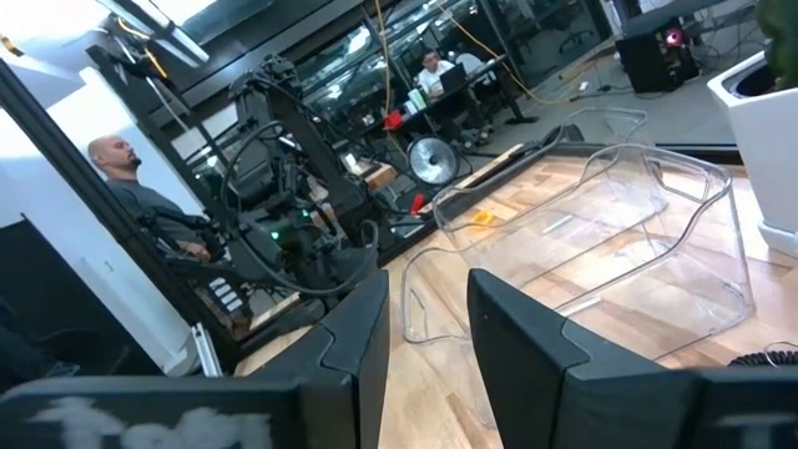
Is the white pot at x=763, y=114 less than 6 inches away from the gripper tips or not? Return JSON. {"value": false}
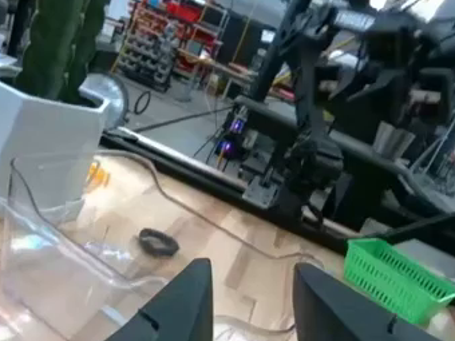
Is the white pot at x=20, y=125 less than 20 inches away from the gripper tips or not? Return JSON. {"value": true}
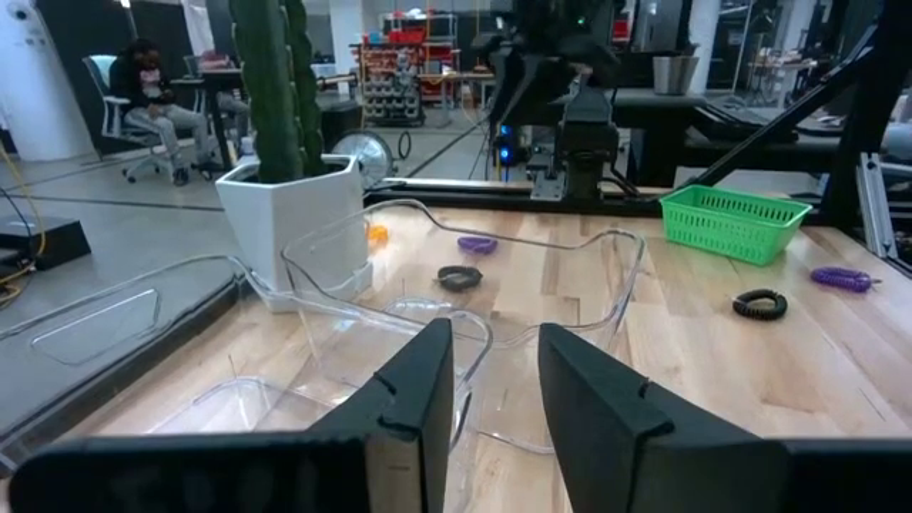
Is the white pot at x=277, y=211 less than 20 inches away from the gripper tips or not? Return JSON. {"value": true}
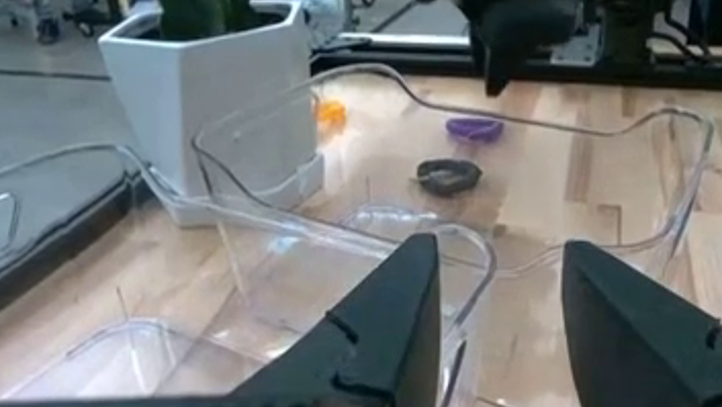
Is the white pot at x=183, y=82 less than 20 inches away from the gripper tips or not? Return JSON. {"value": true}
